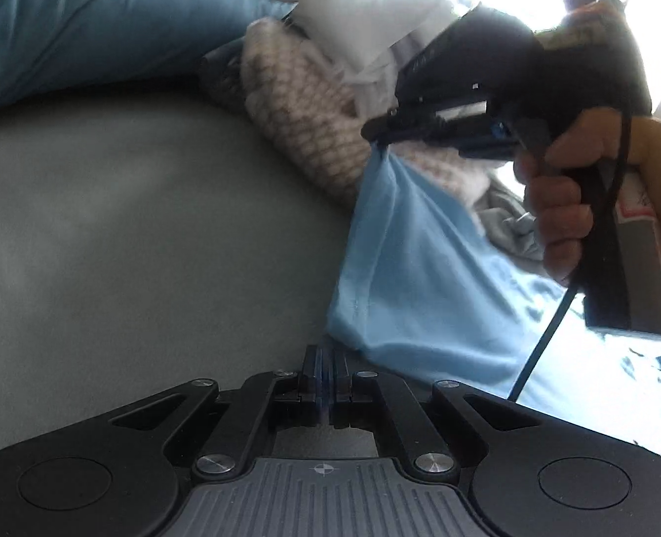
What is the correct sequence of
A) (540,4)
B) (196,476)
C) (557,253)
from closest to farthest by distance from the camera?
(196,476) < (557,253) < (540,4)

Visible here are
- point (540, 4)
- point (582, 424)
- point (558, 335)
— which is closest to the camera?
point (582, 424)

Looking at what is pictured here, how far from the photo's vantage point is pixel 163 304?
159 mm

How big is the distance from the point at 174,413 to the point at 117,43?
13.10 inches

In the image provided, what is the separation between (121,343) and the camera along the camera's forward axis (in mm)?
134

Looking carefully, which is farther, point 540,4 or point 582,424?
point 540,4

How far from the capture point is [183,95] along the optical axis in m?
0.370

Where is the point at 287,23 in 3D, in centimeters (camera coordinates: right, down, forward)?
(-4.1, -23.3, 29.4)

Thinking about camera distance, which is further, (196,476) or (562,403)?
(562,403)

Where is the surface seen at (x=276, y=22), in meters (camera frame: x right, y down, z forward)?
(-0.051, -0.233, 0.292)

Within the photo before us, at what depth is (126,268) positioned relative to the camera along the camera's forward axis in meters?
0.164

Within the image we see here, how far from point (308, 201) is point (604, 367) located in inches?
12.60

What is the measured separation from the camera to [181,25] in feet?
0.961

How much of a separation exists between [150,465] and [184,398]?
3.1 cm

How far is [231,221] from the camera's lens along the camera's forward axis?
0.229m

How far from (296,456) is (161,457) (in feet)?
0.261

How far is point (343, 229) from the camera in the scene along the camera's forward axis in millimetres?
277

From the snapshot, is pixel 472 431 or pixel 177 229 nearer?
pixel 472 431

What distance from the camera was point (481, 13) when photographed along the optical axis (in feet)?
0.399

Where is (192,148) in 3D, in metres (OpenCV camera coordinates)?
(-0.115, -0.100, 0.282)

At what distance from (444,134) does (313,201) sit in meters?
0.118

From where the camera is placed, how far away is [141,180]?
223 millimetres
